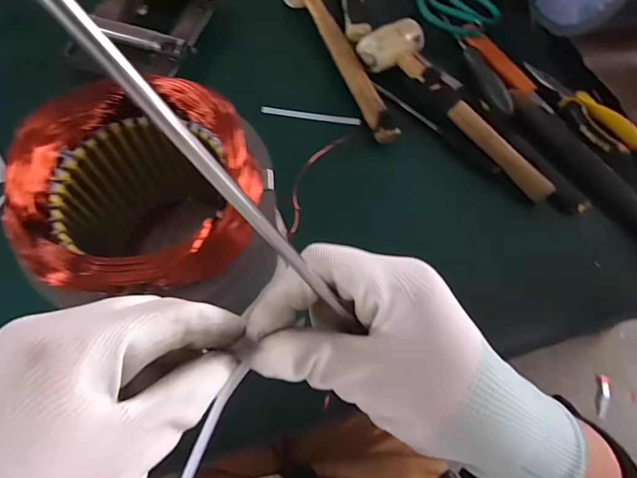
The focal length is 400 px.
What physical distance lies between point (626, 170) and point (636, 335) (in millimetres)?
1182

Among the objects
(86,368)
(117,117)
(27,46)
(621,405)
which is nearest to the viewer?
(86,368)

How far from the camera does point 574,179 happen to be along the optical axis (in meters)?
0.456

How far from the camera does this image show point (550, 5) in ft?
1.764

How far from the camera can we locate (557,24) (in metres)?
0.535

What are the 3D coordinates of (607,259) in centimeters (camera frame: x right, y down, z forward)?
(30.1, 1.9, 45.0)

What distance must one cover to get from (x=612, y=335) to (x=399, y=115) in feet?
4.282

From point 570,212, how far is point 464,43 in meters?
0.240

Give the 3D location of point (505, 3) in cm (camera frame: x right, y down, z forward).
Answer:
(26.8, -34.2, 57.7)

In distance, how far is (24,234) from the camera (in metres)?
0.197

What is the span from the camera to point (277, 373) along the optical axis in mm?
177

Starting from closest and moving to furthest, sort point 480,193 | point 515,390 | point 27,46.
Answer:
1. point 515,390
2. point 480,193
3. point 27,46

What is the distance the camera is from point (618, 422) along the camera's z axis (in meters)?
1.247

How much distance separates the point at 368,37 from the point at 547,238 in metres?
0.296

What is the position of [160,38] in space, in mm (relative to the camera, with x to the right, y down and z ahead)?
(-174, -220, 411)

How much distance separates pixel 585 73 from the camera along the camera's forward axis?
52.8 centimetres

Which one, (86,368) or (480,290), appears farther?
(480,290)

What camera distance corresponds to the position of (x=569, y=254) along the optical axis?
44.8cm

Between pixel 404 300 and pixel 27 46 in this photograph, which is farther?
pixel 27 46

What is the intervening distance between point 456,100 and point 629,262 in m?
0.244

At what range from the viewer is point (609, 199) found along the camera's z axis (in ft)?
1.447
